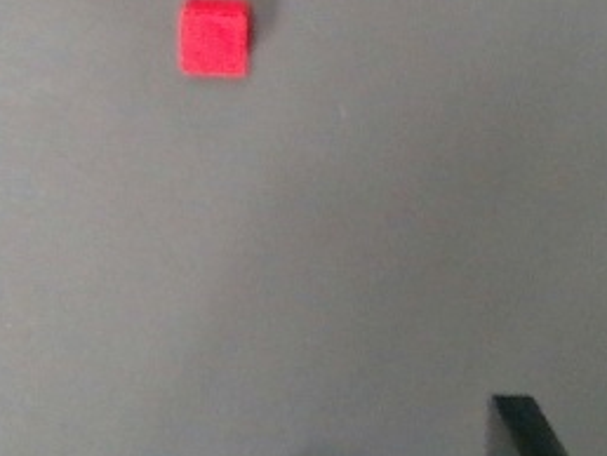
Tell me how much more distant the surface at (274, 226) is than the red cube at (215, 36). Report lengths in centimetres. Round it. Just the number. Answer: 9
Under 30 centimetres from the camera, the surface at (535, 203)? Answer: No
Please tell me the depth of the surface at (469, 309) as seen from the camera. Report lengths in centimetres. Round it. Just the number. Answer: 62
what depth is the surface at (434, 374) at
Report lengths in centimetres. Round it. Just the number. Answer: 64
Between the surface at (469, 309) and the red cube at (215, 36), what's the distance (centimetres)? Round it. Just the number. Answer: 25
I'd like the distance from the camera to the surface at (194, 370). Report lengths in centimetres. Round it. Just the number. Answer: 64
Could you estimate how far the surface at (231, 163) is from the camera (centimetres)? Round it. Just the number. Answer: 57
